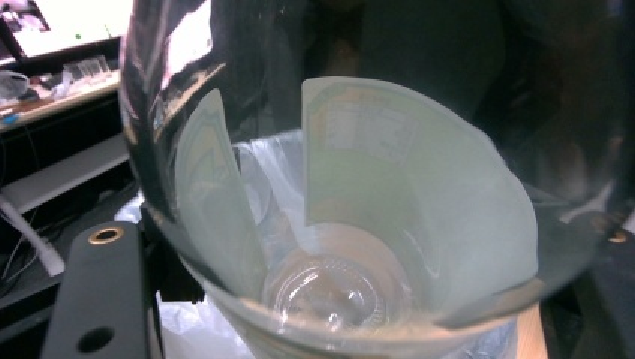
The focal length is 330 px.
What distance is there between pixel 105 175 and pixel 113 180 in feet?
0.146

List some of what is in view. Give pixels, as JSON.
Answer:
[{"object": "clear bottle", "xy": [358, 195]}]

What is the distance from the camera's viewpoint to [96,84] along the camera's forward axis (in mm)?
1407

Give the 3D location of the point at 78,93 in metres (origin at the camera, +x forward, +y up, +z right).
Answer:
(1.328, 0.356, -0.985)

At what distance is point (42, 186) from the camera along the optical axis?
1.464m

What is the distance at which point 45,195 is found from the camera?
1.453m

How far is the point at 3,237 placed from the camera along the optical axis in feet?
4.755

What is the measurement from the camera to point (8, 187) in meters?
1.404

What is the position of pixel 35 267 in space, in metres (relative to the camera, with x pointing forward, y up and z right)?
(1.452, -0.393, -1.272)

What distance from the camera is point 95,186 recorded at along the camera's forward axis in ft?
5.813

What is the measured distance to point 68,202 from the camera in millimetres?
1683

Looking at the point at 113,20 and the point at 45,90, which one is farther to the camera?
the point at 113,20

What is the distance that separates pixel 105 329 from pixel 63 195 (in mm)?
2066

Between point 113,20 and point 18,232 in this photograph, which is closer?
point 18,232

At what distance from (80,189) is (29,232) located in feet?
1.144

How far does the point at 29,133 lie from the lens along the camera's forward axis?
146.2cm

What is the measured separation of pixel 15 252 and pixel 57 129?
0.594 metres
